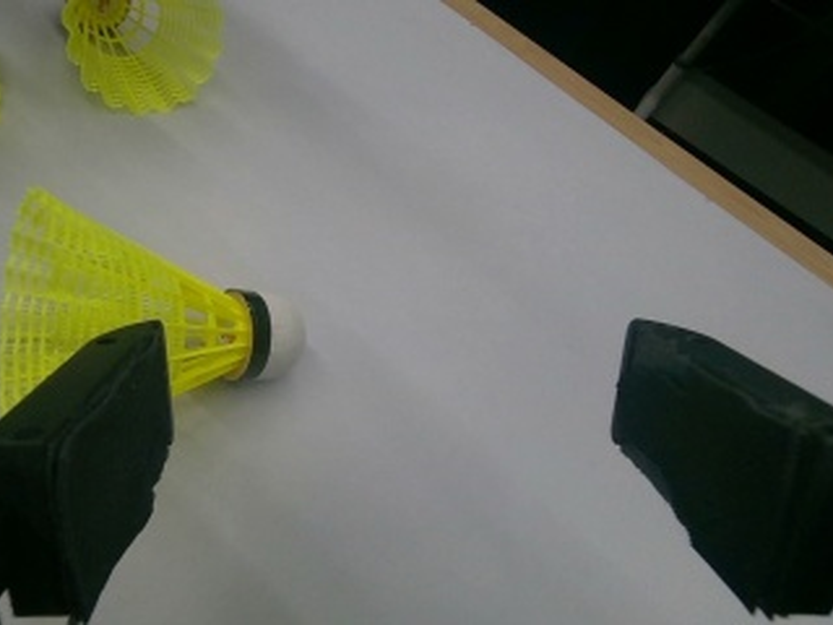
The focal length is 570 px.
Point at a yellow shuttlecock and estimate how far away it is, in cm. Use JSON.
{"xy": [141, 42], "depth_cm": 24.5}
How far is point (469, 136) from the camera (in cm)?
30.9
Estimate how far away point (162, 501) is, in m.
0.151
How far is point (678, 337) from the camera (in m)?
0.084
